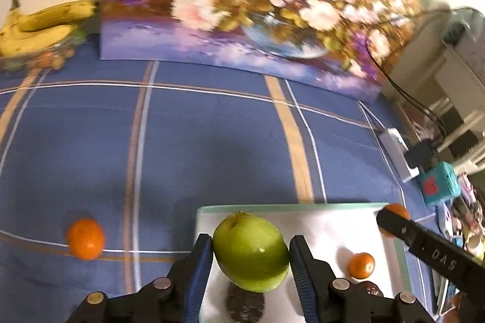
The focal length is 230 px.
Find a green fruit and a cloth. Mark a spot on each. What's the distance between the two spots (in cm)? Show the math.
Green fruit: at (249, 247), depth: about 9.9 cm
Cloth: at (129, 144), depth: about 23.7 cm
Difference in the image plane: about 15.4 cm
Depth difference = 23.7 - 9.9 = 13.8 cm
Straight-line distance = sqrt(difference in the image plane^2 + depth difference^2) = sqrt(15.4^2 + 13.8^2) = 20.7 cm
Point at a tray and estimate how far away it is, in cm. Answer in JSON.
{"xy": [339, 230], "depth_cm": 28.2}
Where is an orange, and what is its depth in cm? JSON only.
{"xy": [85, 237], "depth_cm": 15.8}
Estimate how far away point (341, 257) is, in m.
0.265
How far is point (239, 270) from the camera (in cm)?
10.0
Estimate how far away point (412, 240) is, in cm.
11.6
